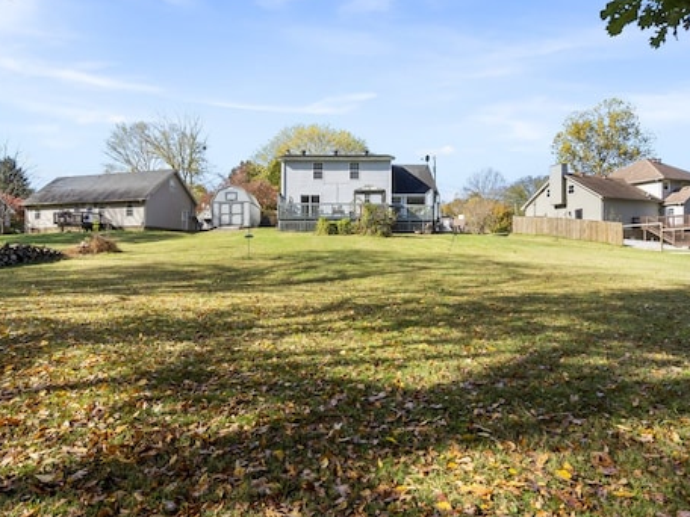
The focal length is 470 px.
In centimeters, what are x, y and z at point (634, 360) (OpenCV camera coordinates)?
(369, 130, 615)

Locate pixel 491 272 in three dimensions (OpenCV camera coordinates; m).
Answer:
(4.88, 0.48, 15.96)

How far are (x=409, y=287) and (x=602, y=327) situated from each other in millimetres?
5020

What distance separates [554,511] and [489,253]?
70.0ft

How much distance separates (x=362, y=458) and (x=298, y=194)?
35075 millimetres

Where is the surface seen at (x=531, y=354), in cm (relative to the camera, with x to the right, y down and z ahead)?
(250, 129, 641)

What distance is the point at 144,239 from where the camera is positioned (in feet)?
102

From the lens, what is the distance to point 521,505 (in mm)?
3178

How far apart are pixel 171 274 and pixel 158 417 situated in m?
11.3

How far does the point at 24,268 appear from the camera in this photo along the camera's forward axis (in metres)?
17.6

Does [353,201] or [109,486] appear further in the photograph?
[353,201]

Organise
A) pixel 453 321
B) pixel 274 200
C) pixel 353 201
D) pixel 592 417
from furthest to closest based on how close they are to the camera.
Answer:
pixel 274 200, pixel 353 201, pixel 453 321, pixel 592 417

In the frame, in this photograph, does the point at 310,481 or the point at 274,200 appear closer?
the point at 310,481

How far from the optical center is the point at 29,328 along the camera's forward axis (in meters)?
7.61

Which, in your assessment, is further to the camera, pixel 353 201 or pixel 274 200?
pixel 274 200

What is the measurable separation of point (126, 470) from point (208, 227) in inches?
2016

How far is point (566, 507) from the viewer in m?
3.16

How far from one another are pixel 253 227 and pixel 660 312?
3786cm

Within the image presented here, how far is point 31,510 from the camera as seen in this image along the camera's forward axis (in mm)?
3088

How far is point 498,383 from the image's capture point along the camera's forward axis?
536cm

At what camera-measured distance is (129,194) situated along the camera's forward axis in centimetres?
4047

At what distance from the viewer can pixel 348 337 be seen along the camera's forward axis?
729 cm

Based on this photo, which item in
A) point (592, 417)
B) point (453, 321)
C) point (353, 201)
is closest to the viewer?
point (592, 417)
